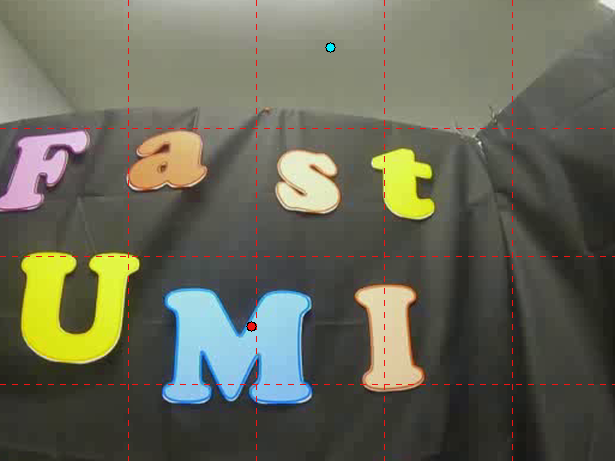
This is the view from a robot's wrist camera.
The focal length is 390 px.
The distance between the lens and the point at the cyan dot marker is 2.21 meters.
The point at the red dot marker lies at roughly 0.92 meters from the camera.
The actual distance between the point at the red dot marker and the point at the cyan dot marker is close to 2.08 meters.
